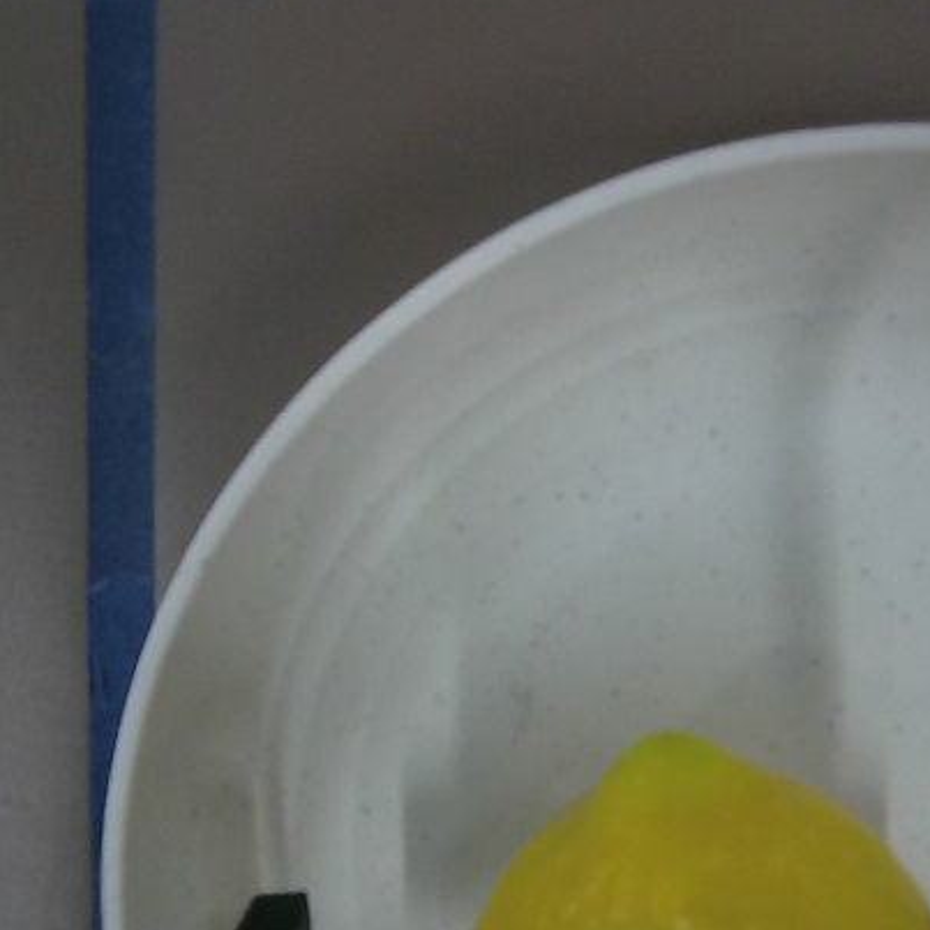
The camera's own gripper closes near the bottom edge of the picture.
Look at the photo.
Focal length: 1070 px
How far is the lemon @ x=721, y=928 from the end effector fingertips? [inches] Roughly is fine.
The lemon @ x=721, y=928 is 2 in away.
